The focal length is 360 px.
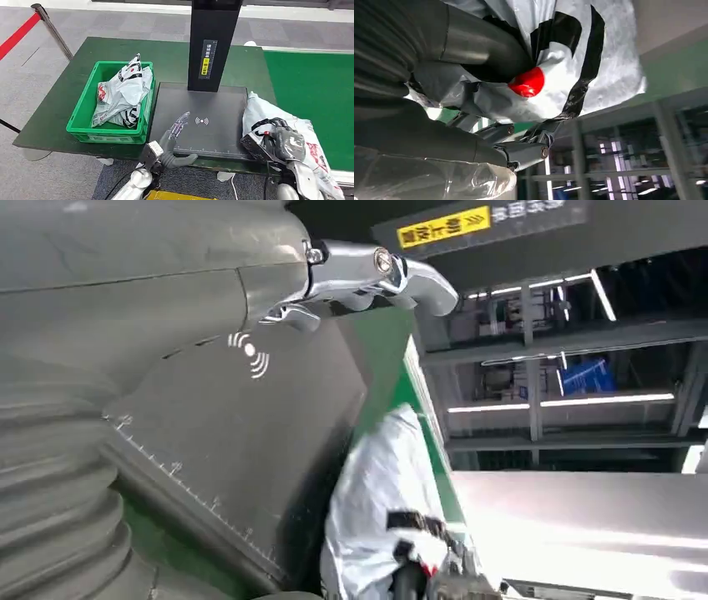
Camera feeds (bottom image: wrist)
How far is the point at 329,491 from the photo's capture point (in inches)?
17.16

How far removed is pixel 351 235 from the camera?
389mm
